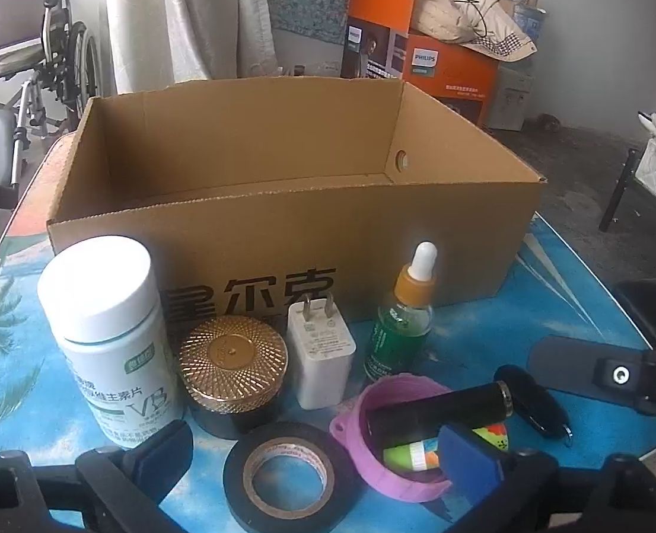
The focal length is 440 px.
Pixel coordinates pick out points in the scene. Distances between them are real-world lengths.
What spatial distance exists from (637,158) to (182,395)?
1.69 meters

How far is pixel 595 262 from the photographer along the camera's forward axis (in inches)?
54.16

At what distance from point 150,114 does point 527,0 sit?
2311 mm

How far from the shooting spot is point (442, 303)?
31.3 cm

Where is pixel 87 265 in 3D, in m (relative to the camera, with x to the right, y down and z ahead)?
(-0.095, -0.003, 0.158)

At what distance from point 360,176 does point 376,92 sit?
94 mm

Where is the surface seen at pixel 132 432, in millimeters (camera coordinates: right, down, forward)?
(-94, 78, 187)

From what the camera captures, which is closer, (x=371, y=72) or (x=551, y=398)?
(x=551, y=398)

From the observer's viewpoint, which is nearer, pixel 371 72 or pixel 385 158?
pixel 385 158

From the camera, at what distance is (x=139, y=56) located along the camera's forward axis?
1.17m

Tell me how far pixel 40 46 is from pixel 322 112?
3.929 feet

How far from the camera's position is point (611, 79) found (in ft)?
8.01

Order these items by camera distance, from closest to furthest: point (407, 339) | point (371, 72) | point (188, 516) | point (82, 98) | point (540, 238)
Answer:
point (188, 516) < point (407, 339) < point (540, 238) < point (82, 98) < point (371, 72)

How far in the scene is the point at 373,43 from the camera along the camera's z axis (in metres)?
1.50

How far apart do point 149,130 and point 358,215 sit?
253 millimetres

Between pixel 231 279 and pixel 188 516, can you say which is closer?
pixel 188 516

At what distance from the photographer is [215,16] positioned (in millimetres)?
1207

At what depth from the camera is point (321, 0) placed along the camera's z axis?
1815mm

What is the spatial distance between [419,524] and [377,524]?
0.069 ft

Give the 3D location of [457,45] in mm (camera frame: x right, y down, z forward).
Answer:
(448, -778, 1363)

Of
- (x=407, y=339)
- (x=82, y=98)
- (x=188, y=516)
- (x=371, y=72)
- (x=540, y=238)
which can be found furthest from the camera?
(x=371, y=72)

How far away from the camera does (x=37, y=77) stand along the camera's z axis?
1029 mm

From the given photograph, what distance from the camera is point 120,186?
39.4cm
